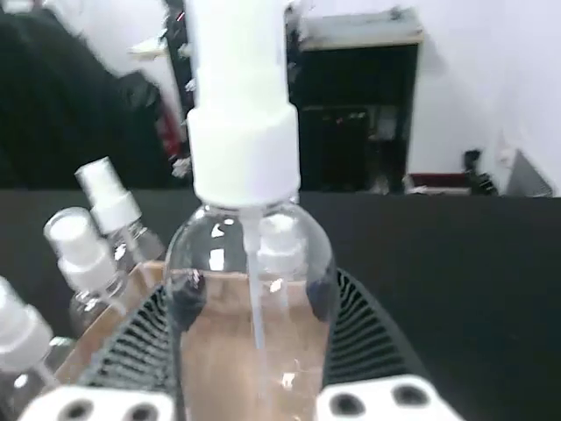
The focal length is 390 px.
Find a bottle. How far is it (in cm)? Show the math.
Location: (116, 210)
Opposite edges: (85, 165), (144, 261)
Span in the image = √((144 - 85)² + (261 - 165)²) = 113 px
True span ≈ 7.4 cm
Distance from the camera = focal length · true span / span in the image = 390 · 7.4 / 113 = 25.5 cm
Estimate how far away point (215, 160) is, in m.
0.09
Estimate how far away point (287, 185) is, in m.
0.09
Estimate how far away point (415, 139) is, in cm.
174.2
